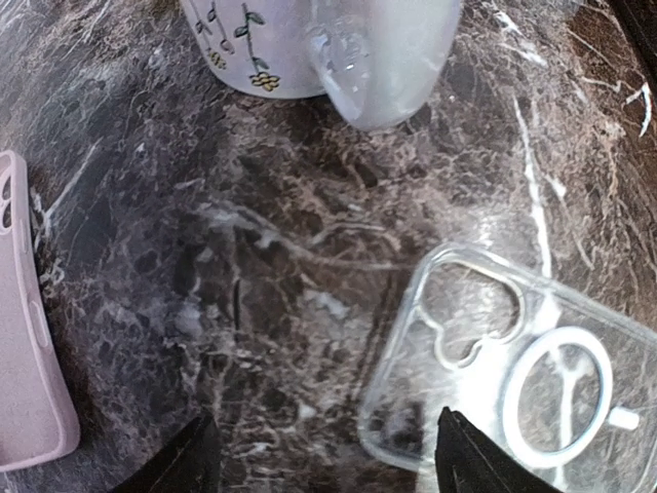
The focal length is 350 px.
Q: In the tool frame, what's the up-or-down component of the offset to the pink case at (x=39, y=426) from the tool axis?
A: down: 25mm
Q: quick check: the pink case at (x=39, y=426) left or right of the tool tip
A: left
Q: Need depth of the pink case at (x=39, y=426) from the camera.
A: 104mm
